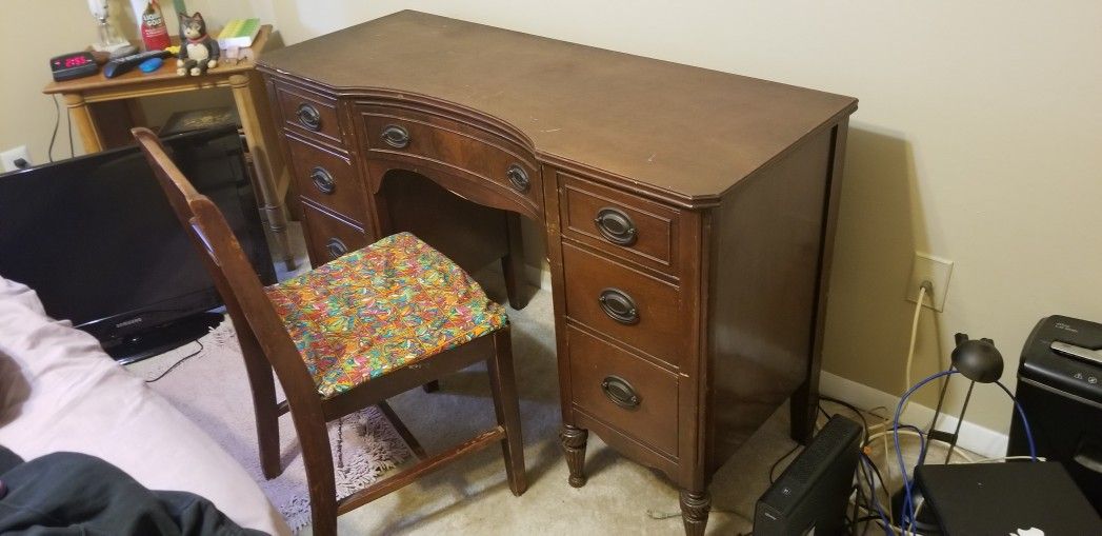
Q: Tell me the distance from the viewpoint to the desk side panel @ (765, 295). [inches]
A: Roughly 85.5 in.
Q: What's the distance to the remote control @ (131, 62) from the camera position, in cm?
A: 314.2 cm.
